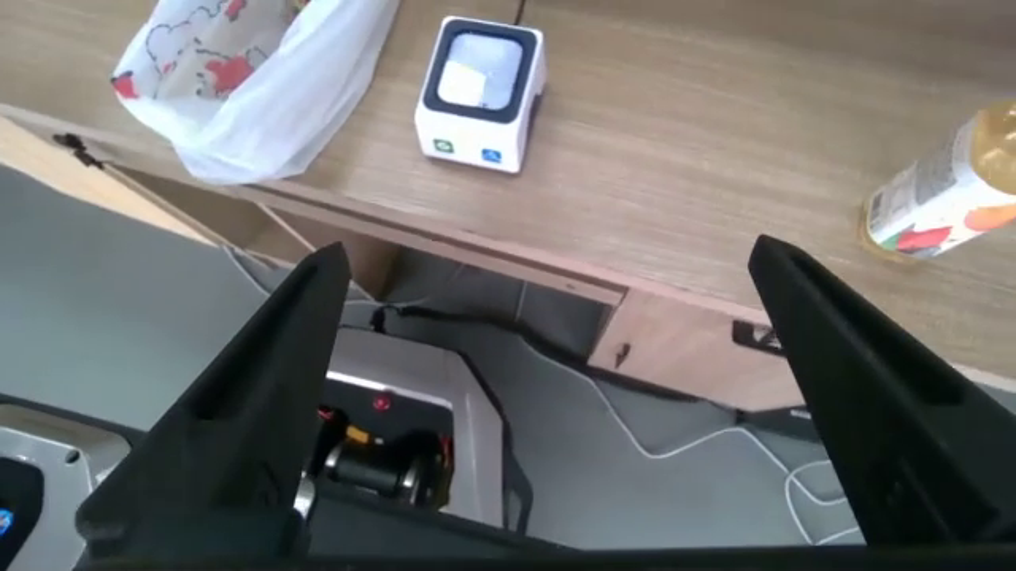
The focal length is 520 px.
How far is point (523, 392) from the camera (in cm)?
115.7
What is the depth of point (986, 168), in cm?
33.1
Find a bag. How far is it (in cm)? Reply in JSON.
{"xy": [291, 73], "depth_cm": 43.7}
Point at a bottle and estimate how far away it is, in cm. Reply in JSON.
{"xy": [946, 200], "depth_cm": 36.3}
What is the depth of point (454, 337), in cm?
120.1
